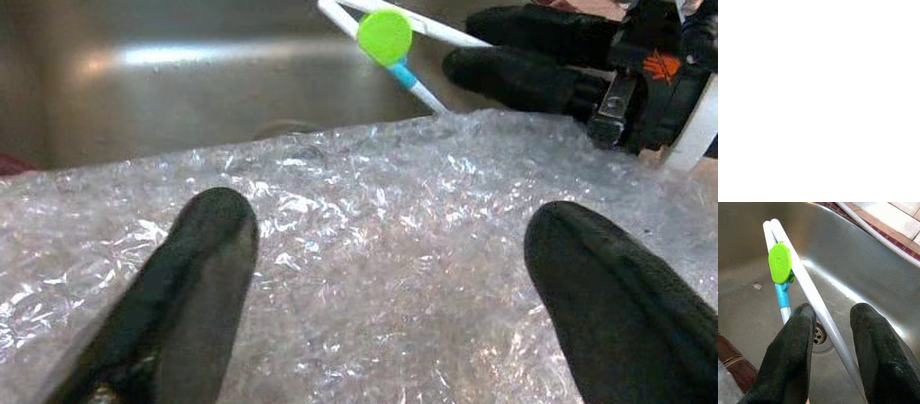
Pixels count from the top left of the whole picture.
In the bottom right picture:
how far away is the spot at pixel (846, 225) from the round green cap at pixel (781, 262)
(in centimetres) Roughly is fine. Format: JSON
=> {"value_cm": 27}
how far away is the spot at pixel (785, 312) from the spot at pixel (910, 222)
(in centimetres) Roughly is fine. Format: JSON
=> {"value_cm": 36}
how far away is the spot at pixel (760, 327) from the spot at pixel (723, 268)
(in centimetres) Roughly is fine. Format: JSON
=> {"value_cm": 12}
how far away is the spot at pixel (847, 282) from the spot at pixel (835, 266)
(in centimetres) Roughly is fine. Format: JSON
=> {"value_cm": 5}
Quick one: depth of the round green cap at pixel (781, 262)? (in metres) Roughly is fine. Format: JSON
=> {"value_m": 0.12}
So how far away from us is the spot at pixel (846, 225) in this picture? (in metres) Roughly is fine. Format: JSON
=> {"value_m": 0.34}
